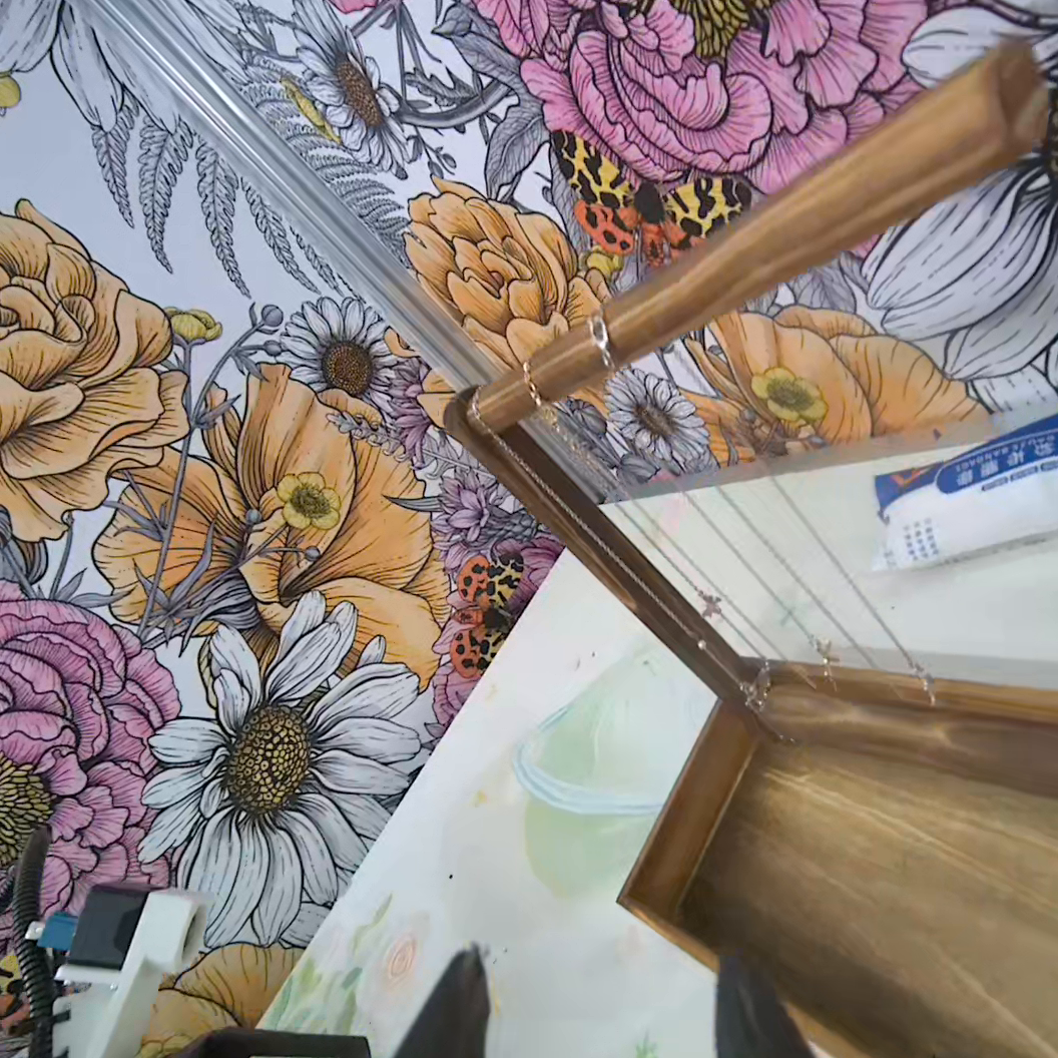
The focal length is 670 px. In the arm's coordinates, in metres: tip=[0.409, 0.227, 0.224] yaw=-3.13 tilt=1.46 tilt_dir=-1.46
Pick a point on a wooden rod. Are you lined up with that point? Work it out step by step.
Wooden rod: pixel (972, 122)
Where the gripper would land, going straight down: below the image
Offset right in the image ≈ 0.106 m
Offset up in the image ≈ 0.082 m
Image right, in the arm's axes = (cos(yaw), sin(yaw)) = (cos(-3.13), sin(-3.13)) = (-1.000, -0.012)
Image up, in the arm's axes = (-sin(yaw), cos(yaw)) = (0.012, -1.000)
Move = offset right * image right + offset up * image up = 0.106 * (-1.000, -0.012) + 0.082 * (0.012, -1.000) = (-0.105, -0.083) m
New position = tip + move = (0.409, 0.227) + (-0.105, -0.083) = (0.304, 0.144) m
Distance to move = sqrt((-0.105)^2 + (-0.083)^2) = 0.134 m
Lined up (within 0.02 m)? 0.134 >= 0.02, so no
